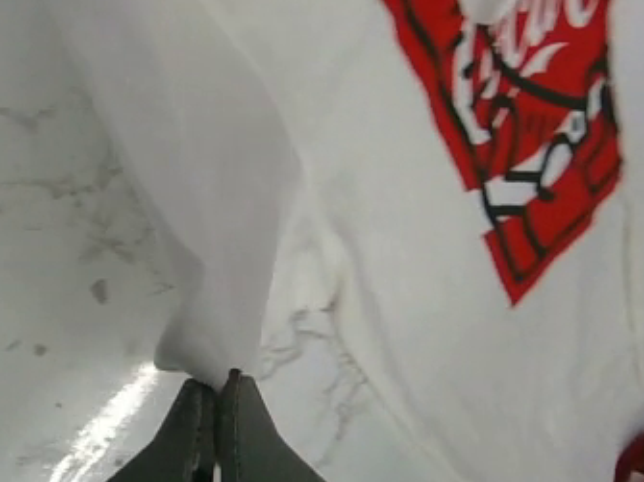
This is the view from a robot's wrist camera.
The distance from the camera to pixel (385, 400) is 435 mm.
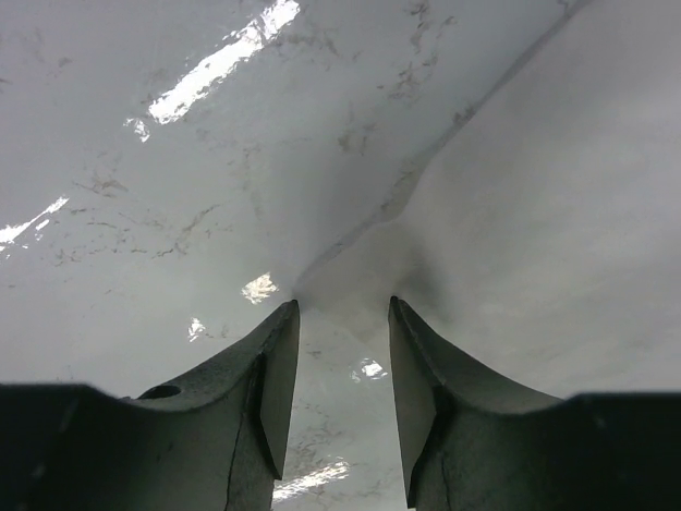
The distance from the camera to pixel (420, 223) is 137 mm.
